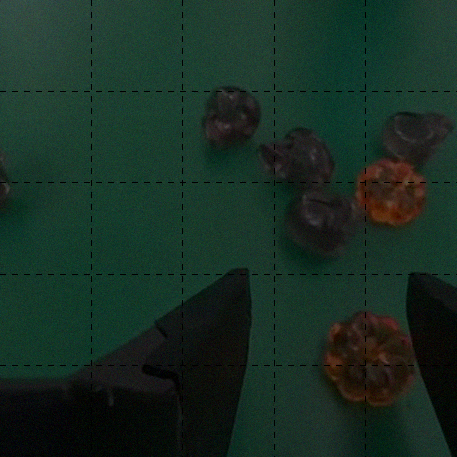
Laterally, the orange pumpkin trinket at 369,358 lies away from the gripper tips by 9 millimeters right.
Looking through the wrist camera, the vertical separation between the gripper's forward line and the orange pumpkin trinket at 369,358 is 18 millimeters down.
